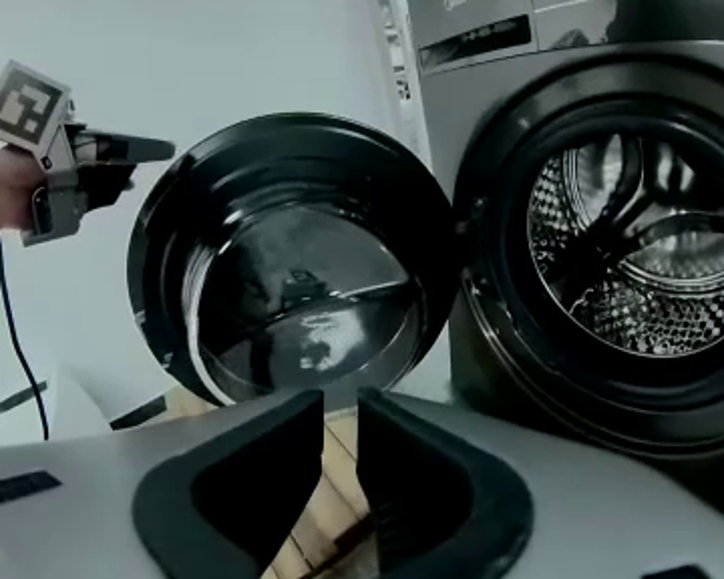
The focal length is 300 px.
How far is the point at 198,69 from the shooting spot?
90.4 cm

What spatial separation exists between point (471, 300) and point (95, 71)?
1.404 m

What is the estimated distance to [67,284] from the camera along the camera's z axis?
0.872 meters

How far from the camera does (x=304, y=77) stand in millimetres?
1169

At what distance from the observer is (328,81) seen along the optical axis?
1.244 meters

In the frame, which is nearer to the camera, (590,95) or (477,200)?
(590,95)

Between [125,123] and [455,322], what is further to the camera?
[125,123]

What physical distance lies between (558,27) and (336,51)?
1.394m

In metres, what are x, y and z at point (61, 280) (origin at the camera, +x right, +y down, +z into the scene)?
(-1.136, 0.009, 0.855)

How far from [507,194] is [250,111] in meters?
1.174

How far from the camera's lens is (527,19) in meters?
0.211

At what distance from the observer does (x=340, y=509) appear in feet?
2.242

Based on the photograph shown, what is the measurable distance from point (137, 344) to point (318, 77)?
1473 millimetres

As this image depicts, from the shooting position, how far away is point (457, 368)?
66.3cm

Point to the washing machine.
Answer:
(662, 87)

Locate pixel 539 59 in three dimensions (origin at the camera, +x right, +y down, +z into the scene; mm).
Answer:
(185, -223, 229)

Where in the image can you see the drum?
(658, 236)

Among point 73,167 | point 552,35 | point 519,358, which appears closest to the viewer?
point 73,167

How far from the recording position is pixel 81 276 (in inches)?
35.37
